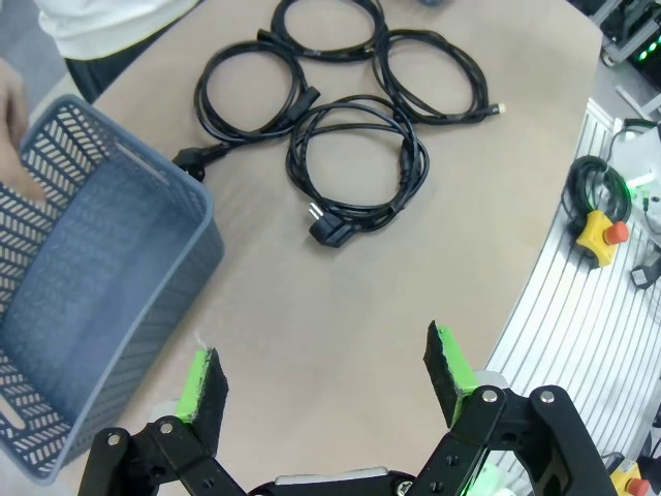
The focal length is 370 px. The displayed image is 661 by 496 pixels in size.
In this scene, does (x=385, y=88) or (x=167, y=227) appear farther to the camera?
(x=385, y=88)

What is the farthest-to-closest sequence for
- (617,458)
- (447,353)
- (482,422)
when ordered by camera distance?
1. (617,458)
2. (447,353)
3. (482,422)

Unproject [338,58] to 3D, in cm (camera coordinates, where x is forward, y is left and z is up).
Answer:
(44.9, -0.9, 25.7)

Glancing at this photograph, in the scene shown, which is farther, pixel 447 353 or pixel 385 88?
pixel 385 88

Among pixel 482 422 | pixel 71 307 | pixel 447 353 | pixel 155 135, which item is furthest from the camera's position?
pixel 155 135

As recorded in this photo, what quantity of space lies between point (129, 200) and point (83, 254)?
8.4 centimetres

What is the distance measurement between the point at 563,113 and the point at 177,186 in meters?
0.563

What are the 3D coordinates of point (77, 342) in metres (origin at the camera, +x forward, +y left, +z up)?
(0.347, 0.286, -0.100)

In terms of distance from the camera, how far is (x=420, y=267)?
0.409m

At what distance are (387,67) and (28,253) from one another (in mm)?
501

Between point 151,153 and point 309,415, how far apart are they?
0.292 meters

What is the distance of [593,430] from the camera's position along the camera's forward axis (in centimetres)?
53.2

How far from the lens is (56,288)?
1.162 ft

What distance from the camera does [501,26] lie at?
517 mm

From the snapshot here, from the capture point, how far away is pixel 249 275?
15.25 inches

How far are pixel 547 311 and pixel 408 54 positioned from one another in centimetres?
47.7

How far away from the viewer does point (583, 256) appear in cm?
59.8

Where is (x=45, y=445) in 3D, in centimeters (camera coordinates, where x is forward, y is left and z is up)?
(25.4, 28.1, -18.9)

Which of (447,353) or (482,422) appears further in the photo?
(447,353)

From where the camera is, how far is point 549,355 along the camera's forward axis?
55.5 centimetres

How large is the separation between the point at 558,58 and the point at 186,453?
74.1cm

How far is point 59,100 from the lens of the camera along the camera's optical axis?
0.900 feet

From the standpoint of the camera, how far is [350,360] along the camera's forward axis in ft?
1.247
